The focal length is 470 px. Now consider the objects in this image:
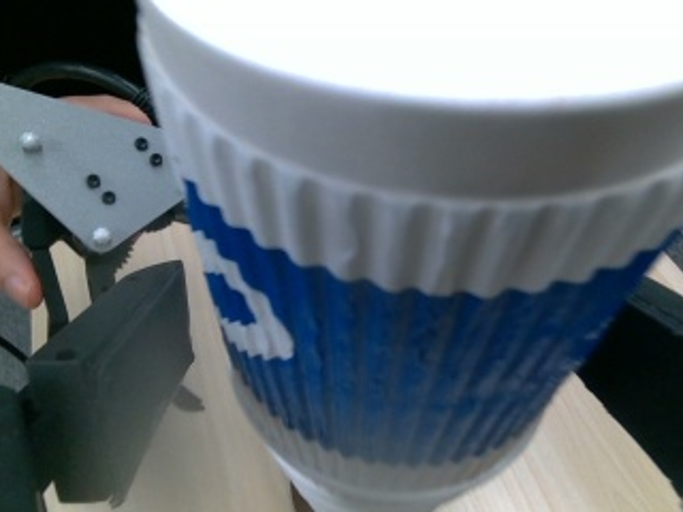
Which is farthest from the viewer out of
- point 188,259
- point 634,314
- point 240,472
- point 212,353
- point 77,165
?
point 188,259

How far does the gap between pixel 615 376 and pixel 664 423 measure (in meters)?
0.010

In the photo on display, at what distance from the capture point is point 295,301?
0.208ft

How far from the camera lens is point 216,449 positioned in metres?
0.373

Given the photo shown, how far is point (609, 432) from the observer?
0.372 meters

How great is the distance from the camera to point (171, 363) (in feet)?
0.261

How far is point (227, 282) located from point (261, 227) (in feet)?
0.053

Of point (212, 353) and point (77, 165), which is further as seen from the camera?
point (212, 353)

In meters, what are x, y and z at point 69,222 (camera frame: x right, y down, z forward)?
(-0.098, -0.012, 0.164)

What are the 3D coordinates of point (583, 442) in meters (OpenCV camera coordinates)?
(0.192, 0.148, 0.368)

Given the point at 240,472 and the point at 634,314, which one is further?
the point at 240,472

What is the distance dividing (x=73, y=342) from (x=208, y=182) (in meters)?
0.030

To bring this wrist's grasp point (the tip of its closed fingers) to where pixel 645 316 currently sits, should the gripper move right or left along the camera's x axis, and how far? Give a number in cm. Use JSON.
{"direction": "right", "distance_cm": 4.1}

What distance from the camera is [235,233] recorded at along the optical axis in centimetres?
6.2

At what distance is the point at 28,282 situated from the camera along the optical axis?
0.195 m

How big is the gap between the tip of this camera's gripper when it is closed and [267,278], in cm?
5.2

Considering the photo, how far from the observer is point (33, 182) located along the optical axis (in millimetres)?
154

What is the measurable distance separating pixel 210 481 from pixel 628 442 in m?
0.331

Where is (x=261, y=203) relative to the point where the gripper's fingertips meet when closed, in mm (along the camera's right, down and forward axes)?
(-17, -13, -57)

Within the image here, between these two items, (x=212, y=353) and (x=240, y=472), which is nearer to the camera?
(x=240, y=472)

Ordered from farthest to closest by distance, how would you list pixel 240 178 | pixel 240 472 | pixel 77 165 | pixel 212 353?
pixel 212 353 → pixel 240 472 → pixel 77 165 → pixel 240 178

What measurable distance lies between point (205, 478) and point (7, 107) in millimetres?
311

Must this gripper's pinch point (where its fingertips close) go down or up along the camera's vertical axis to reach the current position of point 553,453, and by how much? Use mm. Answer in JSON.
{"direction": "down", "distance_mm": 149}

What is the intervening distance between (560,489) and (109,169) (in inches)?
14.76

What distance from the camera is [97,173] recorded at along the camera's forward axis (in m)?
0.165

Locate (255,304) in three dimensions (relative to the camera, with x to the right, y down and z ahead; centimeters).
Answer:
(-1.3, 0.7, 6.8)

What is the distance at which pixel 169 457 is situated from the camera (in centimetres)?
37.0
